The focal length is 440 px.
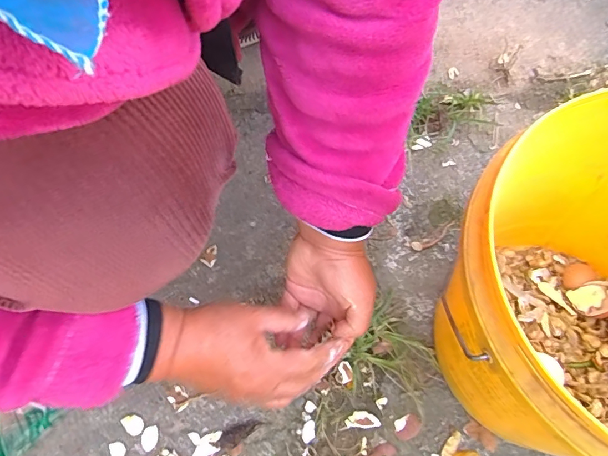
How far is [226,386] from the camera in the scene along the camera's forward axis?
0.339 m

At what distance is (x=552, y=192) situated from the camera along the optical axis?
42.9 cm

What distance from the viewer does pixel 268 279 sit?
0.532 m

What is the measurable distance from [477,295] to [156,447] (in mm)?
379

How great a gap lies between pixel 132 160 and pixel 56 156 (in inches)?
1.09

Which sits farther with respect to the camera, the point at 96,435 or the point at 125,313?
the point at 96,435

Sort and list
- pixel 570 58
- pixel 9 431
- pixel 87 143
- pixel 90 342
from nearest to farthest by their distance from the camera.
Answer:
1. pixel 87 143
2. pixel 90 342
3. pixel 9 431
4. pixel 570 58

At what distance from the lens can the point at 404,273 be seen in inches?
20.80

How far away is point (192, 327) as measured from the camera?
0.341 metres

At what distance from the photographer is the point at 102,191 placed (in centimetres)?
18.3

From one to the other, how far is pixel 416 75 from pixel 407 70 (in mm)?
11

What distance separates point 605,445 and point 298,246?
10.14 inches

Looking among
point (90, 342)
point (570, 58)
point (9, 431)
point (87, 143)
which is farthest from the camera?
point (570, 58)

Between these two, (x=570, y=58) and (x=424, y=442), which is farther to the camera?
(x=570, y=58)

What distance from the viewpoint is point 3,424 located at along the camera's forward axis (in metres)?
0.435

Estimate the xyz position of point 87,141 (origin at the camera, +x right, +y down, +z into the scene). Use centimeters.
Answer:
(-8.8, -3.6, 18.3)

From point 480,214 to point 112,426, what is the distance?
1.426 ft

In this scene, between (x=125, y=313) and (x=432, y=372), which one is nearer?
(x=125, y=313)

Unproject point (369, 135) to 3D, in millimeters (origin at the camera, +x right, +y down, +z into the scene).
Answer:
(45, -63, 297)

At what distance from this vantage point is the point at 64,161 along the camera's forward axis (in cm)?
17.8

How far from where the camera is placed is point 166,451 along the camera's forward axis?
45.8cm

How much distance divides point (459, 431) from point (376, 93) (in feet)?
1.188

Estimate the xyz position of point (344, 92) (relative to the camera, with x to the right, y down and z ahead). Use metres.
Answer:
(0.026, -0.086, 0.275)
